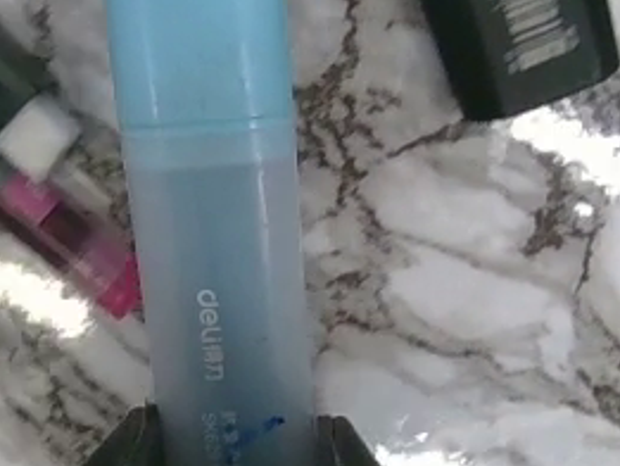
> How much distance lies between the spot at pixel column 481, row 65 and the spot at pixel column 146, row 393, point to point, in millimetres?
73
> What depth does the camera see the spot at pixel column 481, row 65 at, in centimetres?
13.1
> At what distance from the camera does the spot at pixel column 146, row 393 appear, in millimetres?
151
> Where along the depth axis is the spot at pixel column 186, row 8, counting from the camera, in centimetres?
11.7
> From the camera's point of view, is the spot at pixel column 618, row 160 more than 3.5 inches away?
yep
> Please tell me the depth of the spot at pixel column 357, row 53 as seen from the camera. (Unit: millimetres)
141
